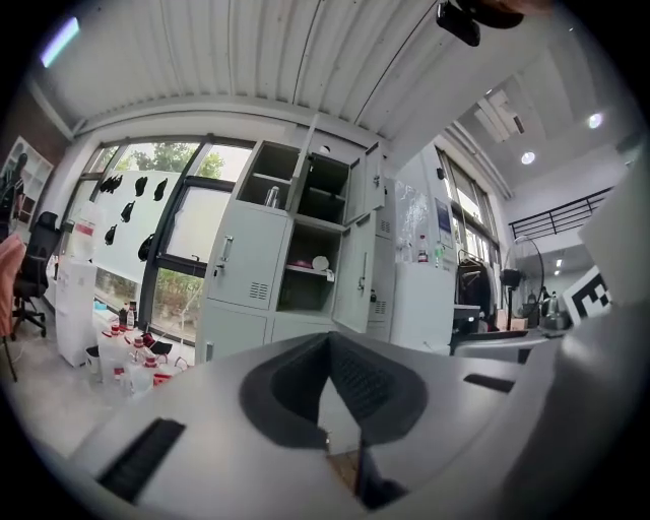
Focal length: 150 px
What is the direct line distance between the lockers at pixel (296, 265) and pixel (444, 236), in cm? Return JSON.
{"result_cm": 193.1}
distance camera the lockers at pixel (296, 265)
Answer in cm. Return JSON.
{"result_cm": 74.4}
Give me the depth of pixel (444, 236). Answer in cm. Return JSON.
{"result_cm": 166.6}
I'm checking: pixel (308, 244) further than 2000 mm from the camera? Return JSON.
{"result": false}
